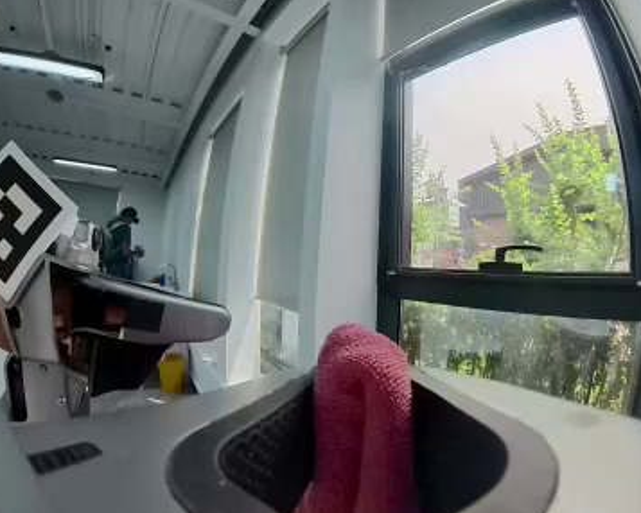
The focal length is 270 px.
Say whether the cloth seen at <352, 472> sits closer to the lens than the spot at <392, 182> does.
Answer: yes
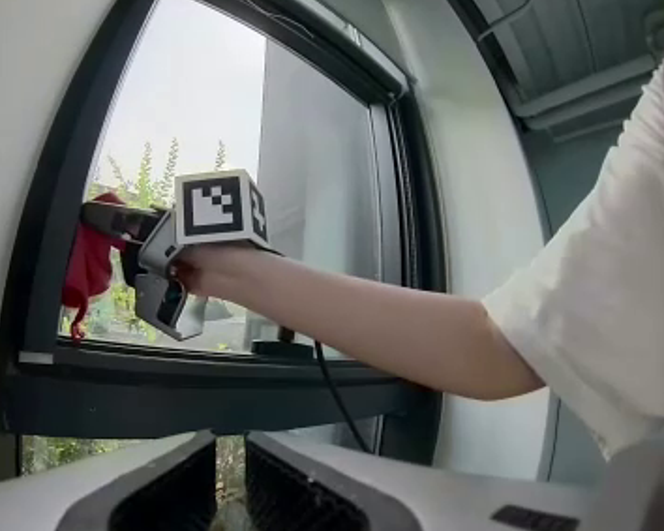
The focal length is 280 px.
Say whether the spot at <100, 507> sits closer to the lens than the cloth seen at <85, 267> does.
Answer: yes
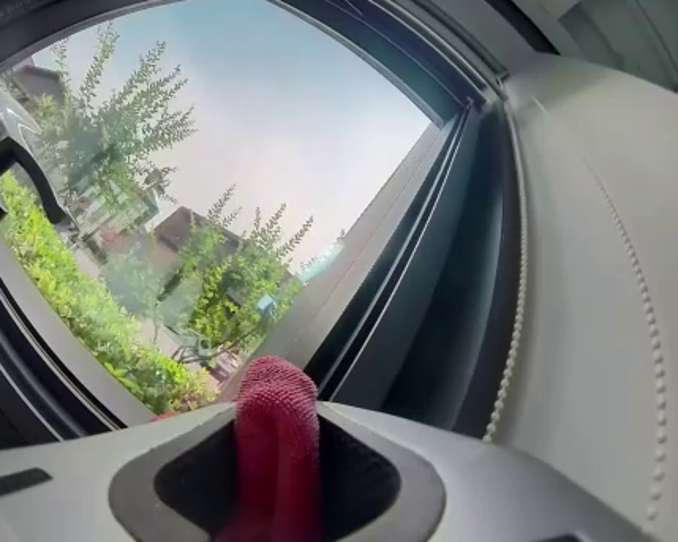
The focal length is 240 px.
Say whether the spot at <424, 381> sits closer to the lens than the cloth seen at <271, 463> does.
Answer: no
